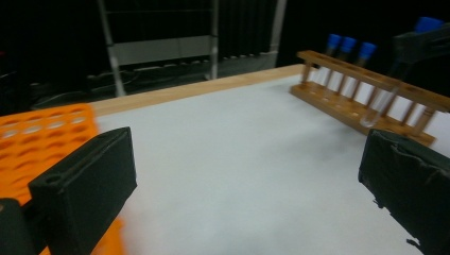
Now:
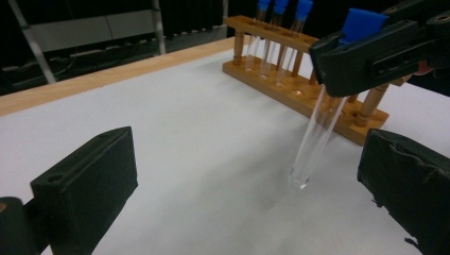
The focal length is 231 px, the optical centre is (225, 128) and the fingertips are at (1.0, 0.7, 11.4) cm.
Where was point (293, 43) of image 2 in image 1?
[355, 74]
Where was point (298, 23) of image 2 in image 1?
[361, 61]
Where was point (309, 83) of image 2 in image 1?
[364, 108]
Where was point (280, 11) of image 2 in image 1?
[346, 50]
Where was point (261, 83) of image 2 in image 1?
[324, 104]
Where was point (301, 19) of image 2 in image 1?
[364, 58]
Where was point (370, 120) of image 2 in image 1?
[419, 141]
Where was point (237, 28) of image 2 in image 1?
[307, 59]
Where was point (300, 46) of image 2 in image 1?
[361, 77]
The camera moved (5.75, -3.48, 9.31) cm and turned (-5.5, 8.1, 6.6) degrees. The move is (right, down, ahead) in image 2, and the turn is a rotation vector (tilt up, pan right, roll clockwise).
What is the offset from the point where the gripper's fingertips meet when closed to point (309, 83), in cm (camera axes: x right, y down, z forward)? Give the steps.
In image 1: (364, 108)
Lens distortion: small, but the parallax is too slight for a reliable depth
Depth by eye ~ 33.8 cm
Right of the camera = (x - centre x) * depth / focal length = (309 - 225) * 33.8 / 231 = 12.3 cm
Down from the camera = (y - centre y) * depth / focal length = (83 - 128) * 33.8 / 231 = -6.6 cm
From the fingertips = (right, down, depth) - fingertips = (12.3, -6.6, 33.8) - (1.0, 0.7, 11.4) = (11.3, -7.3, 22.4) cm
Between the fingers? no
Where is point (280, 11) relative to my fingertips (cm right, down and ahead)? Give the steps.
In image 1: (346, 50)
Lens distortion: small, but the parallax is too slight for a reliable depth
Depth by eye ~ 28.9 cm
Right of the camera = (x - centre x) * depth / focal length = (280 - 225) * 28.9 / 231 = 6.9 cm
Down from the camera = (y - centre y) * depth / focal length = (11 - 128) * 28.9 / 231 = -14.6 cm
From the fingertips = (right, down, depth) - fingertips = (6.9, -14.6, 28.9) - (1.0, 0.7, 11.4) = (5.9, -15.3, 17.5) cm
Between the fingers? no
